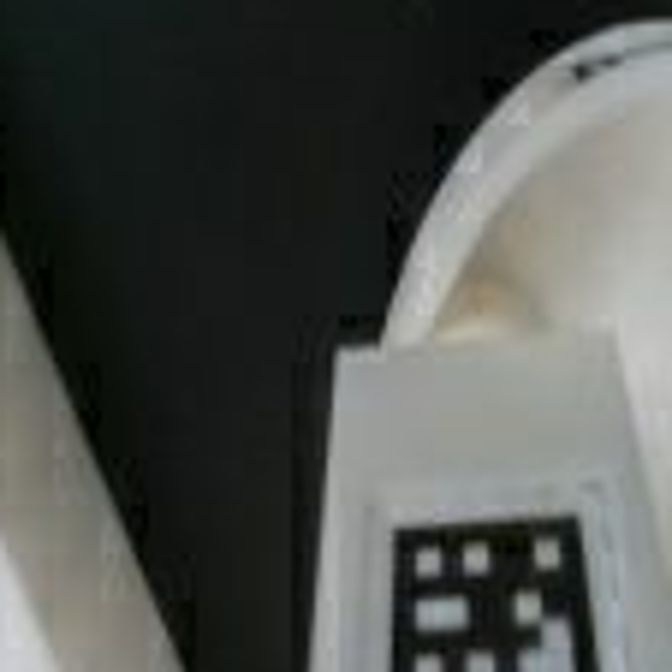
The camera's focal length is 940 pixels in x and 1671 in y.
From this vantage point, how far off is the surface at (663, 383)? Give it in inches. 5.9 inches or so.
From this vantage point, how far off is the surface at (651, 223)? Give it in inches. 5.8 inches or so.
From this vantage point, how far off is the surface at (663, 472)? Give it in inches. 6.0 inches or so.
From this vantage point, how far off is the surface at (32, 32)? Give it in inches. 6.5 inches or so.
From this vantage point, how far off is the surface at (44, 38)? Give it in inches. 6.5 inches or so.
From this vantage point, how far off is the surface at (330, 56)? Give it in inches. 6.2 inches or so.
